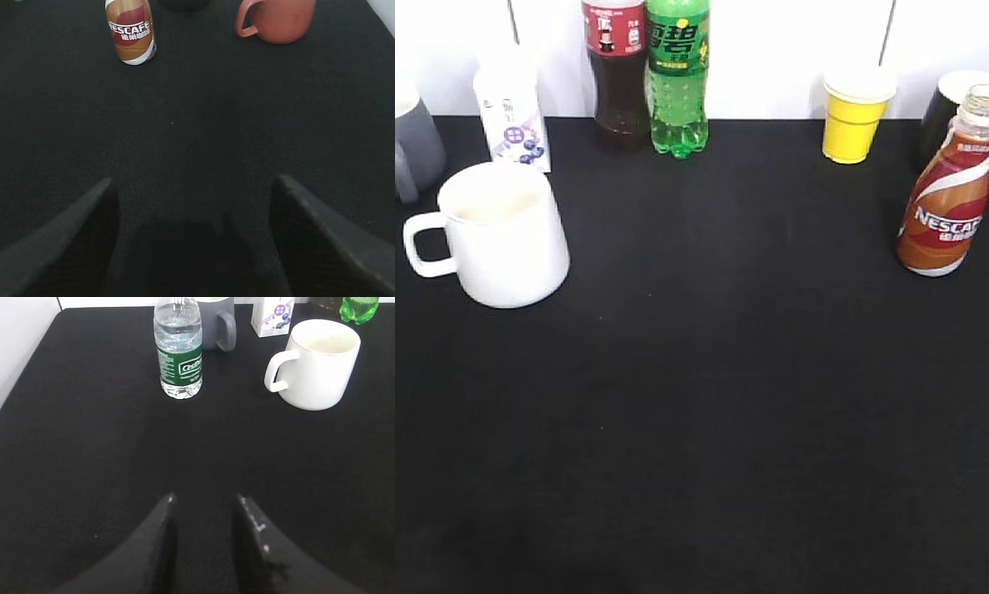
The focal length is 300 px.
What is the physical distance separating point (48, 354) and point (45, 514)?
11.66 inches

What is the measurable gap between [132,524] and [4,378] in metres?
0.36

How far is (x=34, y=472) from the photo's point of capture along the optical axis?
1.109 ft

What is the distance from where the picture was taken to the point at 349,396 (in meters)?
0.42

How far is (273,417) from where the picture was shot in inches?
15.53

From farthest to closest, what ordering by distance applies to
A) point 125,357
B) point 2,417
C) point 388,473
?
1. point 125,357
2. point 2,417
3. point 388,473

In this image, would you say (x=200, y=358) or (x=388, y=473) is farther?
(x=200, y=358)

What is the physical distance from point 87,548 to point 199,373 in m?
0.25

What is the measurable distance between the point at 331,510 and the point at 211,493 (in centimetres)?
12.1

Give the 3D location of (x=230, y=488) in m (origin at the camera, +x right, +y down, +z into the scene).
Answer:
(0.035, 0.056, 0.323)

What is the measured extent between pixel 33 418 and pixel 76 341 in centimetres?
18.6

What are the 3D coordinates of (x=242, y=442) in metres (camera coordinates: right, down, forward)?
(0.054, 0.009, 0.366)

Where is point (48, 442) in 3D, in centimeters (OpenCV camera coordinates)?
(-17.9, 0.9, 36.6)

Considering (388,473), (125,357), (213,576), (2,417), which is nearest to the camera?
(213,576)

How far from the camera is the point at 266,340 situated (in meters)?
0.52

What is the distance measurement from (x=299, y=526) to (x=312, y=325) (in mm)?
259

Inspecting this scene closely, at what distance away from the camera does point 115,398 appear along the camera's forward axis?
1.382ft

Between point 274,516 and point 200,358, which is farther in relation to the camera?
point 200,358

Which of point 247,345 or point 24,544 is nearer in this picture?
point 24,544

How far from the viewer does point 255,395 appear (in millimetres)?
426

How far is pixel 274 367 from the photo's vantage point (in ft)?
1.23

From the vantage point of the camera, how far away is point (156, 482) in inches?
12.89

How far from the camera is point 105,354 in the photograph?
0.49 meters
